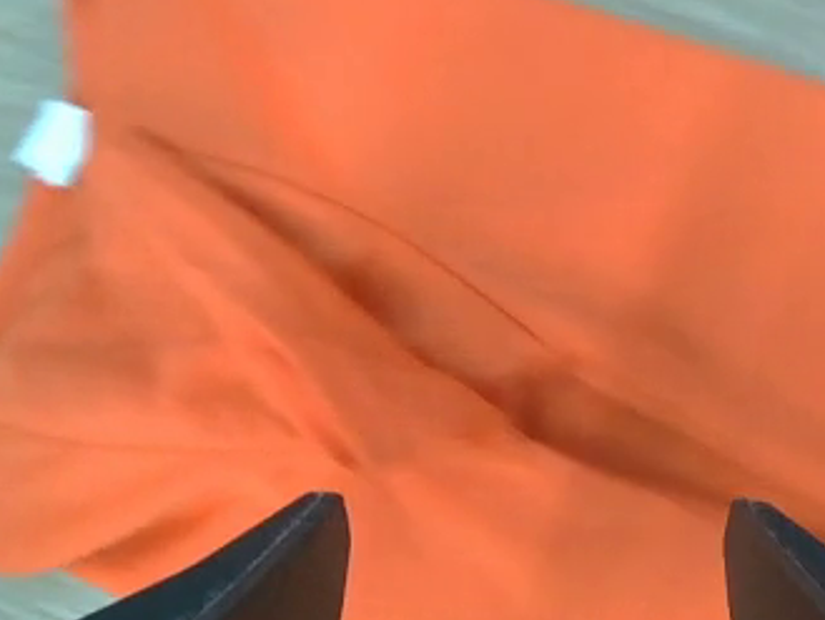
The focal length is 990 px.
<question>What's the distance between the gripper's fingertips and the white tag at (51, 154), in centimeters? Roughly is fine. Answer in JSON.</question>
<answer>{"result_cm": 27}</answer>
